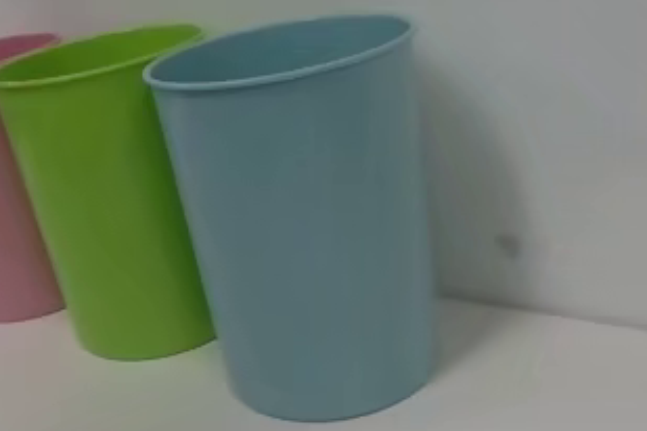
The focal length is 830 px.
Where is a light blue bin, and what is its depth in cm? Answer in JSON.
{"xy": [302, 191], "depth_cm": 44.8}
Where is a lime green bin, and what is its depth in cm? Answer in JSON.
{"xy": [93, 157], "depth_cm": 55.5}
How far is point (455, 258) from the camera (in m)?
0.618
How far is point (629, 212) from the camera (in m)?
0.527
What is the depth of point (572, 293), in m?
0.574
